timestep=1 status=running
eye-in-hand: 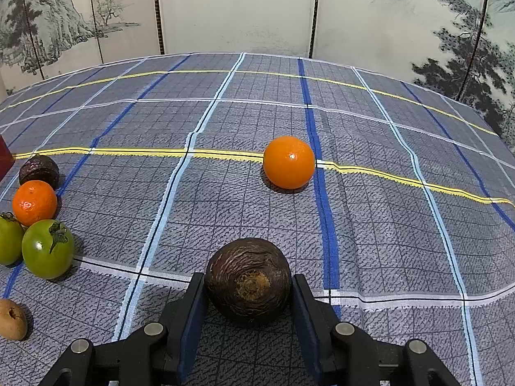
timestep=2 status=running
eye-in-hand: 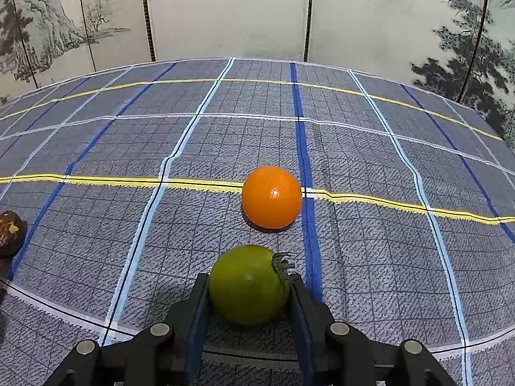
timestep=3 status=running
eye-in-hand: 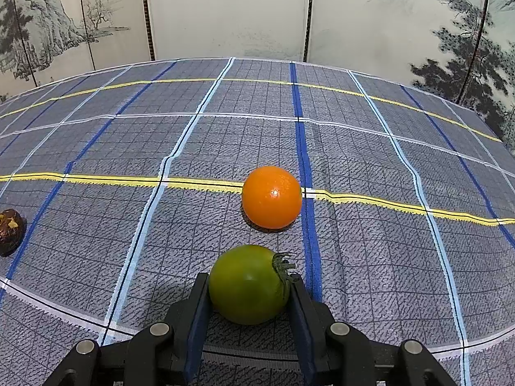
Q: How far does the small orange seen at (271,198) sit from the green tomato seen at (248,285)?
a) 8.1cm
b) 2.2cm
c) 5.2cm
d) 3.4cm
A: c)
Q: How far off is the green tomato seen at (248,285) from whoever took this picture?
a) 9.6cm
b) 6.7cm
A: a)
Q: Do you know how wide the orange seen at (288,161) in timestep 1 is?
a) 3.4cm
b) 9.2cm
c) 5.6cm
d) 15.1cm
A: a)
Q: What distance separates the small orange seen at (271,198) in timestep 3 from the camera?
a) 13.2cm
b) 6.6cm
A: a)
